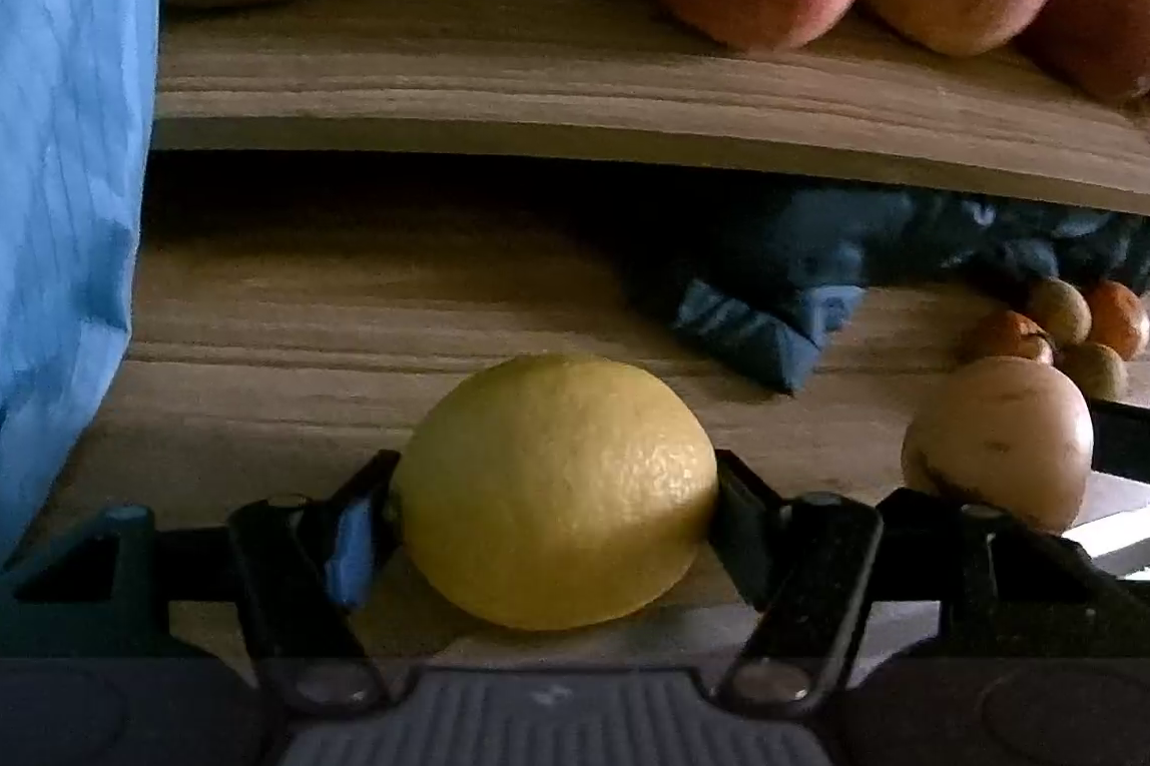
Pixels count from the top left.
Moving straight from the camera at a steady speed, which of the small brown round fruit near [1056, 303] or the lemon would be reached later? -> The small brown round fruit.
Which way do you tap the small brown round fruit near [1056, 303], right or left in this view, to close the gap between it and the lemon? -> Left.
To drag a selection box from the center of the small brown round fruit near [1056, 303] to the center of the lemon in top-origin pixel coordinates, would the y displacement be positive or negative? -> Positive.
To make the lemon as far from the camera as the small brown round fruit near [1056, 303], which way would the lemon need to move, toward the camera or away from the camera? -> Away from the camera.
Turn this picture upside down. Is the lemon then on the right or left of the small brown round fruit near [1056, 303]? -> Right.
